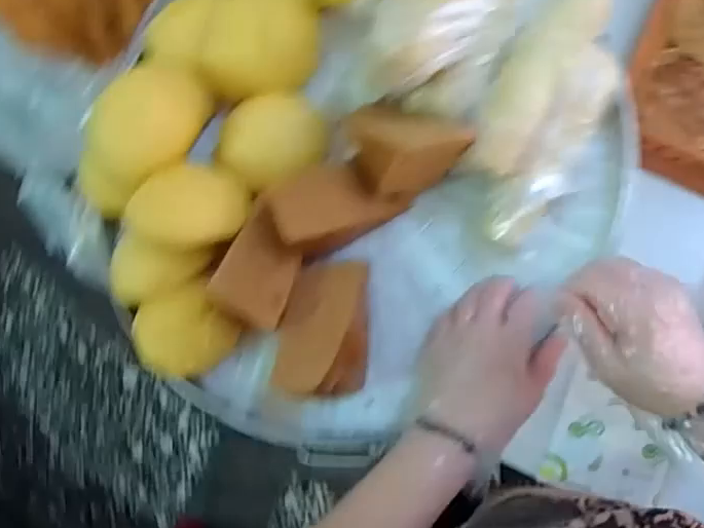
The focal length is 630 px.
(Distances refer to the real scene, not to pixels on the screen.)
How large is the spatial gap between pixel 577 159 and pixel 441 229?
0.13m

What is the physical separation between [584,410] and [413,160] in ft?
1.19

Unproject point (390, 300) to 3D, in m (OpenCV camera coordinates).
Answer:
(0.033, 0.031, 0.540)

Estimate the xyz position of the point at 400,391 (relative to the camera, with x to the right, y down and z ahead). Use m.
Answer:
(0.038, 0.107, 0.528)

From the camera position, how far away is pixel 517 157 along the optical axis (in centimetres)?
47.8

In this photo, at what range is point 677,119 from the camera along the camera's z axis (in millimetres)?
649

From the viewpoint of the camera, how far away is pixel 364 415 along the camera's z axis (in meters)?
0.53

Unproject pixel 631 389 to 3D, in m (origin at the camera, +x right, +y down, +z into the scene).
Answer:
(0.160, 0.077, 0.341)

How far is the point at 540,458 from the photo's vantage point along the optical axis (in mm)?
657

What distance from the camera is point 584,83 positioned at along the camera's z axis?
1.541 feet

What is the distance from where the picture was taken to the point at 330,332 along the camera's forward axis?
483 mm

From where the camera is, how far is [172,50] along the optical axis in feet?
1.91

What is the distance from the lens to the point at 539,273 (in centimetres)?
51.0

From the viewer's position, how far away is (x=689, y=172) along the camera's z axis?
25.04 inches
